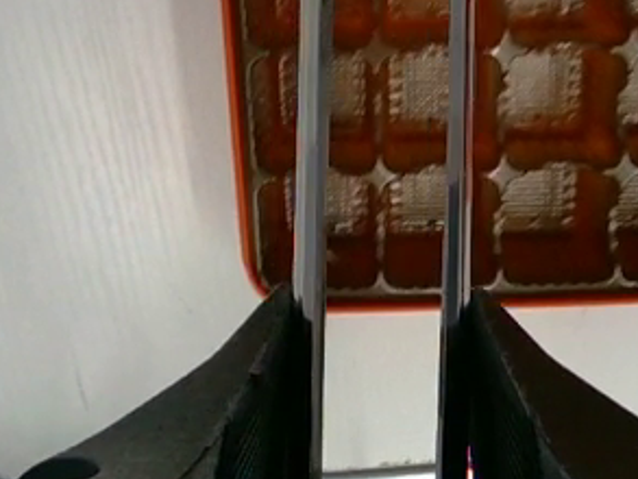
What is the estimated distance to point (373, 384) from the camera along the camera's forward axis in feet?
1.251

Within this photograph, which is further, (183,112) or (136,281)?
(136,281)

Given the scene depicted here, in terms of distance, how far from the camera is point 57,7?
0.330m

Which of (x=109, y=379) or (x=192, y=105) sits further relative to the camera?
(x=109, y=379)

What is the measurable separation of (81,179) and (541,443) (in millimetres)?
301

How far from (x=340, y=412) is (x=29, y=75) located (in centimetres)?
19.3

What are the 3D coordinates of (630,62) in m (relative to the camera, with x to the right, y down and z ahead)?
(0.105, -0.060, 0.278)

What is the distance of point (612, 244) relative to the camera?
304mm

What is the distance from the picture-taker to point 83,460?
8.0 centimetres

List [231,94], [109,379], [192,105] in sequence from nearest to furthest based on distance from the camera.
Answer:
1. [231,94]
2. [192,105]
3. [109,379]

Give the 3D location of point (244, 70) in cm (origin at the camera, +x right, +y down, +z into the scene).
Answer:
(-2.4, -5.5, 28.2)

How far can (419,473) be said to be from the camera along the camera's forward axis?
39.6cm

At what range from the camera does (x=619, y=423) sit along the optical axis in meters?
0.087

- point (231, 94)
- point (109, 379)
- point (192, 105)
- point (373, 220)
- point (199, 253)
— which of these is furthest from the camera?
point (109, 379)

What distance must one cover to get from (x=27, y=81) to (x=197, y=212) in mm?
83

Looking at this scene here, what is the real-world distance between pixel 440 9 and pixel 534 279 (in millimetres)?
101

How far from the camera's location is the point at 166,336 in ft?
1.244

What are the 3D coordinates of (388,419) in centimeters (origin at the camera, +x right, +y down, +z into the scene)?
(3.2, 8.1, 38.7)

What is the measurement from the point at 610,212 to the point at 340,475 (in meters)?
0.181

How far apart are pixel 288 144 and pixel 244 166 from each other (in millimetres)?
18

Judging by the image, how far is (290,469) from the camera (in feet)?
0.393

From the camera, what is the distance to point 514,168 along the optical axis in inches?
11.59

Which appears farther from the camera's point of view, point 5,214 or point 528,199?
point 5,214
